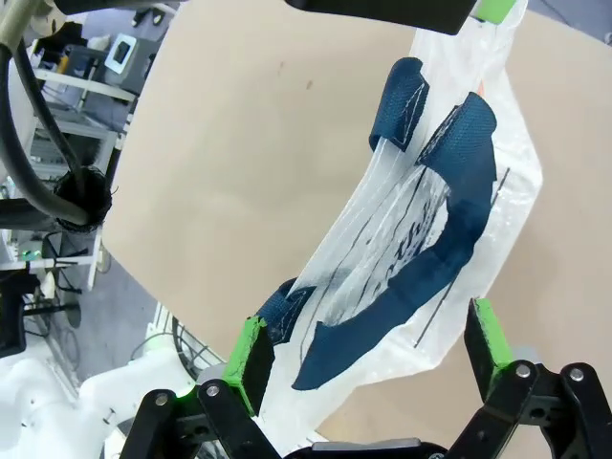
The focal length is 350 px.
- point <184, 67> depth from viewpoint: 53.1 cm.
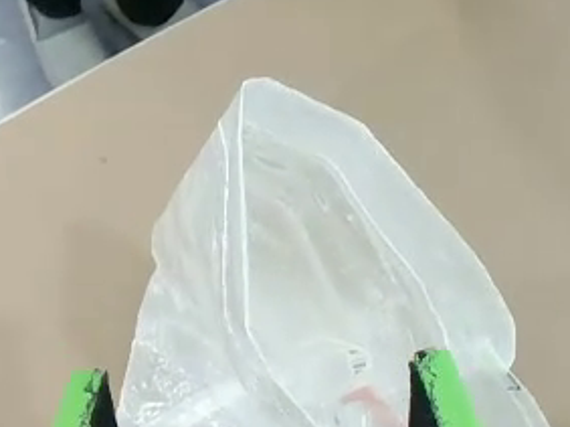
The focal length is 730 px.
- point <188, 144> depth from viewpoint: 38.6 cm.
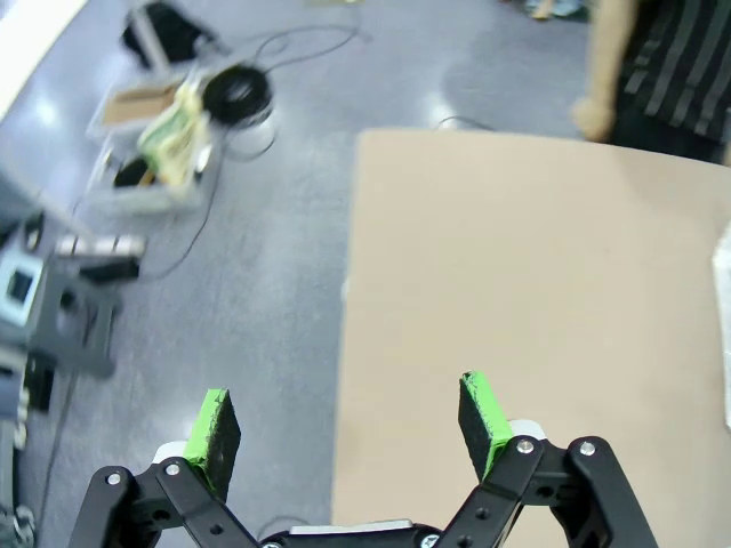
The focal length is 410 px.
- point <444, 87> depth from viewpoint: 174.5 cm.
